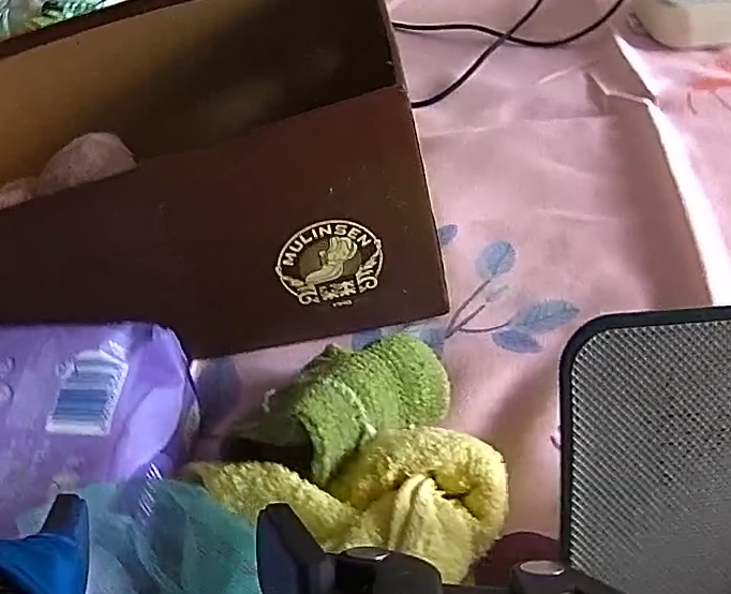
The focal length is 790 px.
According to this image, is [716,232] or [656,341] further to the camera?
[716,232]

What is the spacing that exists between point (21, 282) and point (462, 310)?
189 millimetres

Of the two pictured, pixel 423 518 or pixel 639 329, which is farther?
pixel 423 518

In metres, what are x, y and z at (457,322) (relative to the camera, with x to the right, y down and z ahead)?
(0.040, 0.011, 0.350)

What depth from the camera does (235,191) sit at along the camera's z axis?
0.291 meters

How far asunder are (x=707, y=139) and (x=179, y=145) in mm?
328

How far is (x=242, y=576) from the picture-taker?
20.6cm

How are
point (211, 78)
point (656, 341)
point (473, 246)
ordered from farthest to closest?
point (211, 78)
point (473, 246)
point (656, 341)

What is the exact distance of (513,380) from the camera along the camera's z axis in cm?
31.8

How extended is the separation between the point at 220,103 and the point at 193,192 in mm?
220

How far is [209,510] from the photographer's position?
0.225 meters

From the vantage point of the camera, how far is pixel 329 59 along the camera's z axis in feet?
1.563

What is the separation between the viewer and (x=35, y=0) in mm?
632

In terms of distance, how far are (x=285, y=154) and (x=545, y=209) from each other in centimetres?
16.4

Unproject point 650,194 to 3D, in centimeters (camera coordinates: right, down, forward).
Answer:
(14.6, -5.1, 38.5)

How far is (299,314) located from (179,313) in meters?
0.051

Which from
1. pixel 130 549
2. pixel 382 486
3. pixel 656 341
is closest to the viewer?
pixel 656 341

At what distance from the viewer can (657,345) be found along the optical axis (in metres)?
0.166

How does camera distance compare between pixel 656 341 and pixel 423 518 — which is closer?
pixel 656 341

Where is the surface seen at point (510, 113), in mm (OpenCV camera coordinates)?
(91, -109, 472)

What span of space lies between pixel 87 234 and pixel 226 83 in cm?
22.0

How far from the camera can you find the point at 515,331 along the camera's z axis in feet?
1.113

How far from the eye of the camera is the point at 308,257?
0.318m
